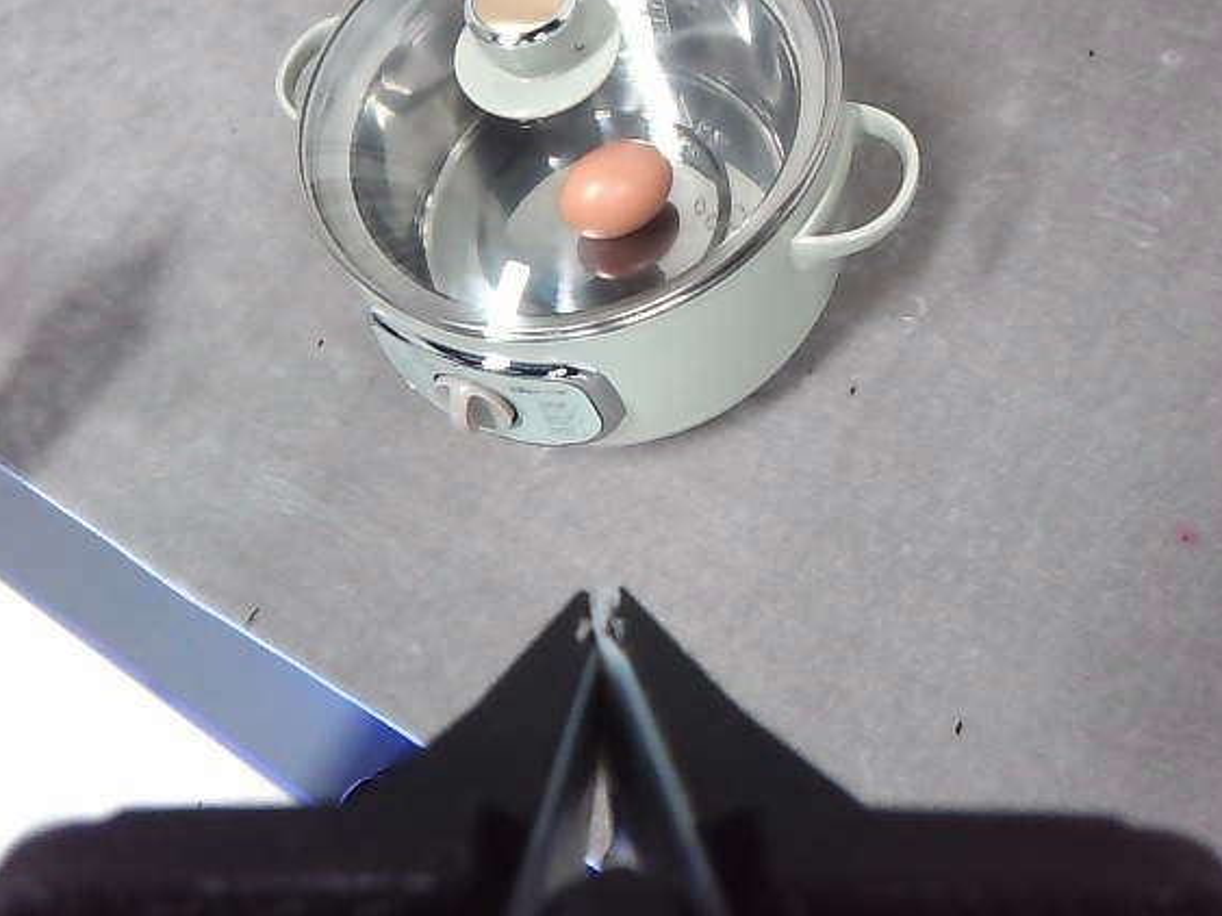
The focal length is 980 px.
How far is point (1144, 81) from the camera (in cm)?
53.4
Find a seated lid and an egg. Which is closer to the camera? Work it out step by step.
Seated lid: pixel (569, 113), depth ≈ 40.7 cm
Egg: pixel (613, 189), depth ≈ 47.5 cm
Comparison: 40.7 < 47.5
Closer: seated lid
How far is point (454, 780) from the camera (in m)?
0.082
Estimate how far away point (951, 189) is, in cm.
53.2
